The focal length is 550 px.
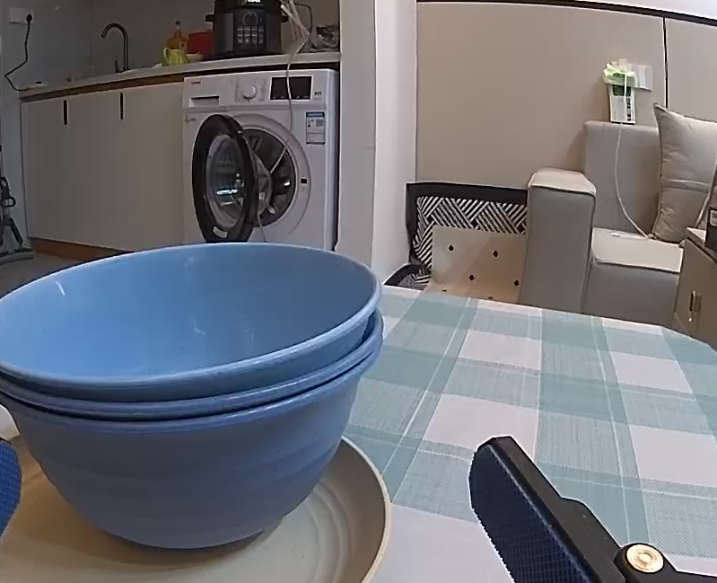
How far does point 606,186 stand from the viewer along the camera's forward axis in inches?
73.24

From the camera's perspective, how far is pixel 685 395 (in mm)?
414

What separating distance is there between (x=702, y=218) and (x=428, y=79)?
3.981 feet

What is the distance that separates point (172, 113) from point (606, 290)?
1710 millimetres

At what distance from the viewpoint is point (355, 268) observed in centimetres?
24.4

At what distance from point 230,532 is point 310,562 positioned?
4.1 centimetres

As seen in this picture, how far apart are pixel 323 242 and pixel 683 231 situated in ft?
4.13

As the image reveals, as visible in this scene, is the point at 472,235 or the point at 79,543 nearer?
the point at 79,543

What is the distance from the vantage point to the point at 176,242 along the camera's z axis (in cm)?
221.1

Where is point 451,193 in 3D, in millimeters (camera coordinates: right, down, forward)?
(389, -393, 2210)

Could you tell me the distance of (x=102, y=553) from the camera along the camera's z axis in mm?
195

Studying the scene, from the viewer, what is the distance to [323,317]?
0.839 ft

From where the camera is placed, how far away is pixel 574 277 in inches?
55.14

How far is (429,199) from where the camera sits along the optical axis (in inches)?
88.18

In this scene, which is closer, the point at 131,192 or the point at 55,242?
the point at 131,192

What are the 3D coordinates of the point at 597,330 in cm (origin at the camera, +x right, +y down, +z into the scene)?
(26.7, 4.2, 56.9)

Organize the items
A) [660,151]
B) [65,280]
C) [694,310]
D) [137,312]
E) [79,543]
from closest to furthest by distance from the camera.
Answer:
[79,543], [65,280], [137,312], [694,310], [660,151]

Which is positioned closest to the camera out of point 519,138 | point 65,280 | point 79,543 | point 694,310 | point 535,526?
point 535,526

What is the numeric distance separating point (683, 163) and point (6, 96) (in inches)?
118.37

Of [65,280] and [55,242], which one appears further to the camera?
[55,242]

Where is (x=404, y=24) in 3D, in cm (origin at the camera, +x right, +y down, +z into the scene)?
(21.4, -101.4, 194.3)

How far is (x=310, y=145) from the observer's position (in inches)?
70.40

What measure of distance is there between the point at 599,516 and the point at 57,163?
8.973ft
